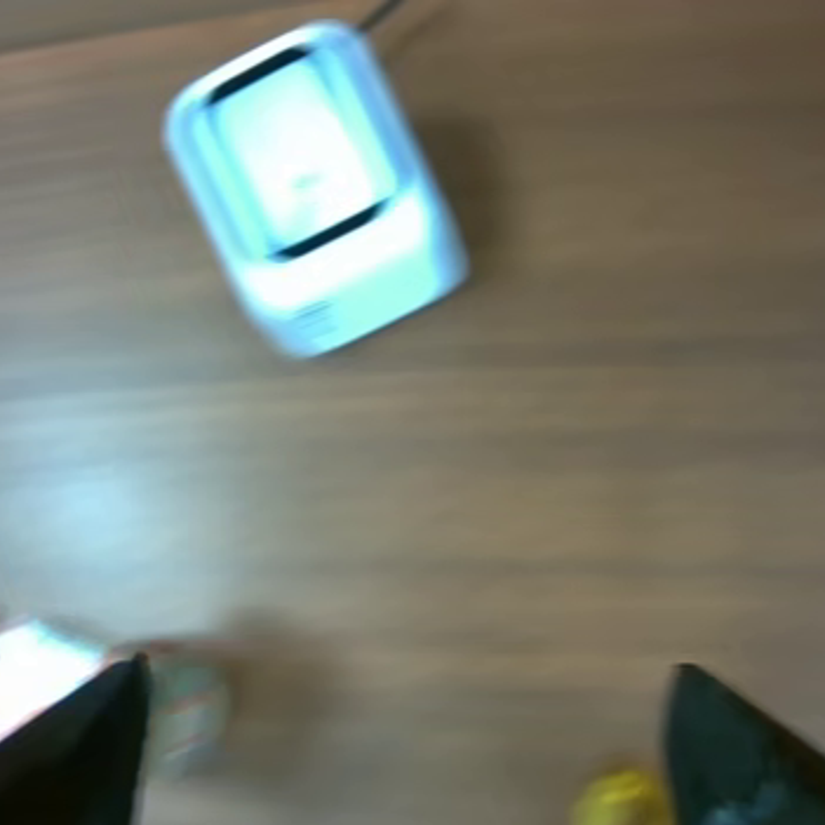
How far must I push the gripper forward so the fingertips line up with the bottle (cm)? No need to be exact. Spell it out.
sixteen centimetres

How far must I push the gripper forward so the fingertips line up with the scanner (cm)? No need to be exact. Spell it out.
twenty-eight centimetres

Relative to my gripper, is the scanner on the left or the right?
left

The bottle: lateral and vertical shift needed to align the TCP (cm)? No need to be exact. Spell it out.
right: nine centimetres and down: twenty-two centimetres

